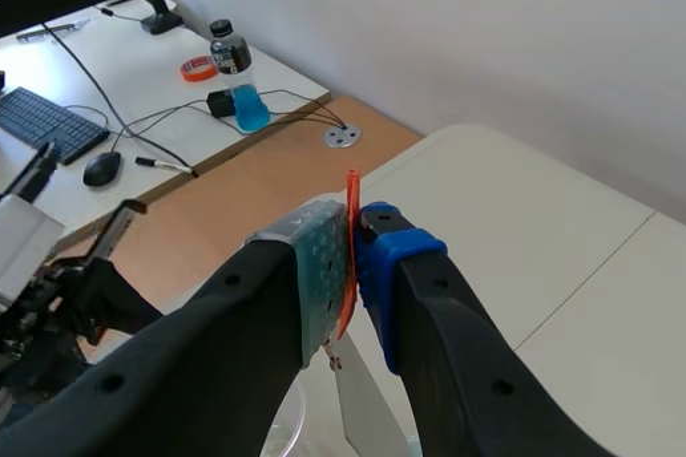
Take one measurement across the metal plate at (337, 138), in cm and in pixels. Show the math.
Actual size: about 7.7 cm
Edges: (323, 140), (361, 132)
Apparent size = sqrt((361 - 323)^2 + (140 - 132)^2) = 39 px
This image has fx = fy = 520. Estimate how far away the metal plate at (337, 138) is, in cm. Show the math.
Distance from the camera = focal length * actual size / apparent size = 520 * 7.7 / 39 = 102.7 cm
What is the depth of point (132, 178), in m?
1.01
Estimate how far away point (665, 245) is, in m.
0.50
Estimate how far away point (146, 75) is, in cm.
130.1
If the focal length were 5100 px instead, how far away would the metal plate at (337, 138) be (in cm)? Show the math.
Distance from the camera = focal length * actual size / apparent size = 5100 * 7.7 / 39 = 1006.9 cm
